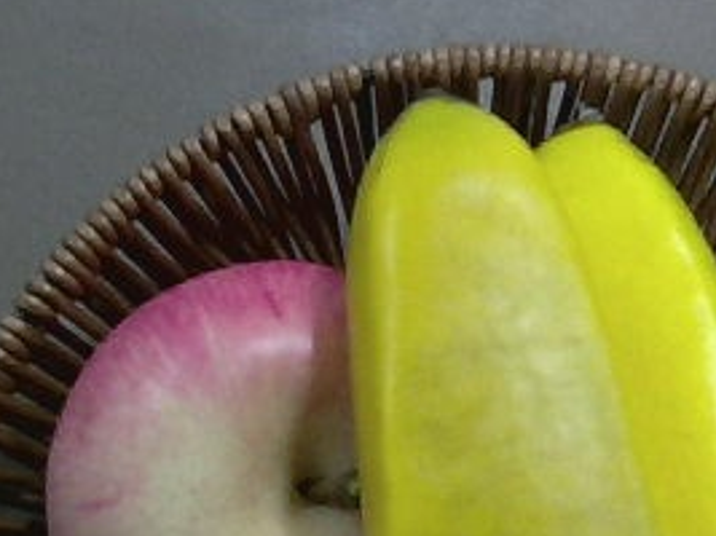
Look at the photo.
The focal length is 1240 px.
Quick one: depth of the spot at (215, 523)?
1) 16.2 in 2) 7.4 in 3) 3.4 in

2

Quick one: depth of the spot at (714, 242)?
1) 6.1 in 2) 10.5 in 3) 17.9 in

2

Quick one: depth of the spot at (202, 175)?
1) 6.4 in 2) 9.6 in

2

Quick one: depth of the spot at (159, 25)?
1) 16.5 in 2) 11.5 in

2

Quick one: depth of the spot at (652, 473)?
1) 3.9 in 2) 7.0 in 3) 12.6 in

2

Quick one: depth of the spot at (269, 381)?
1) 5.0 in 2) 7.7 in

2

